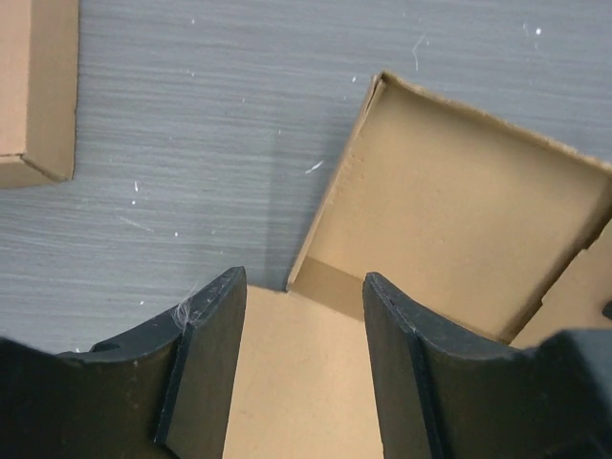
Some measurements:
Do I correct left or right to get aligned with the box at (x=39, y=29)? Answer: left
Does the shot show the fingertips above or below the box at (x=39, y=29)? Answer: below
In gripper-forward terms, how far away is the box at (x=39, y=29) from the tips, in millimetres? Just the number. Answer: 300
